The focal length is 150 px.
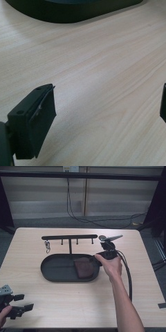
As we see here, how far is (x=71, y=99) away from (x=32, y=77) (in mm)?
45

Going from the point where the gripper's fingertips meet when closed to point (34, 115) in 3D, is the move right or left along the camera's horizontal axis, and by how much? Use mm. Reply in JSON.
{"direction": "left", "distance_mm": 41}

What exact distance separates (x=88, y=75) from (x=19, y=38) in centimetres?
9.0

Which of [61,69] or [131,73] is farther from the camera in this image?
[131,73]

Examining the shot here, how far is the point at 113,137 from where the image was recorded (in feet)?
0.469

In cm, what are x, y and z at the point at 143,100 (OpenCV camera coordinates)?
(7.2, 2.1, 17.3)

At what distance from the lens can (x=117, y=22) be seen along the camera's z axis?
9.43 inches

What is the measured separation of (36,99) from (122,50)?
0.162 meters

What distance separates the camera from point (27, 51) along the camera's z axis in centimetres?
17.1

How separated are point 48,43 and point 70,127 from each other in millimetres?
104

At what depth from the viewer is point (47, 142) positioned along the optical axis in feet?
0.423

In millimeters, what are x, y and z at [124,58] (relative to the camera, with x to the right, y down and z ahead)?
(56, -33, 201)

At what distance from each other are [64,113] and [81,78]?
44mm

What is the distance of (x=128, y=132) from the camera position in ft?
0.489

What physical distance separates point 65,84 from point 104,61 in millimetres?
62

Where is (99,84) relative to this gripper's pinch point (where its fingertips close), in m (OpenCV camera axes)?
(0.001, -0.006, 0.058)

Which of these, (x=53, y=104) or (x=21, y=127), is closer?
(x=21, y=127)

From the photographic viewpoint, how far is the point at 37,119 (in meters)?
0.076

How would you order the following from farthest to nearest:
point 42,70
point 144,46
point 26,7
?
point 144,46 > point 26,7 > point 42,70

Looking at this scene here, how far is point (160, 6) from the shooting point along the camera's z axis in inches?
12.07

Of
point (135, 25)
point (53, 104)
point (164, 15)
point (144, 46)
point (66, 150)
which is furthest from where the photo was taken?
point (164, 15)

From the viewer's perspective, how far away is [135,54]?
211 millimetres

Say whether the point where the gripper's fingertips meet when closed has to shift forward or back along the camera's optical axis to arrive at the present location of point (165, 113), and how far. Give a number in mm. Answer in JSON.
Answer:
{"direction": "back", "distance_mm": 23}

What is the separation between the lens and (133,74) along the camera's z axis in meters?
0.190

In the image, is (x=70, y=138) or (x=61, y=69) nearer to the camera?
(x=70, y=138)

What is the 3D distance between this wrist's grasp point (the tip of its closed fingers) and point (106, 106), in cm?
5.0

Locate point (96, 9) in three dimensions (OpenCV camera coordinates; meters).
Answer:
(0.020, -0.108, 0.218)
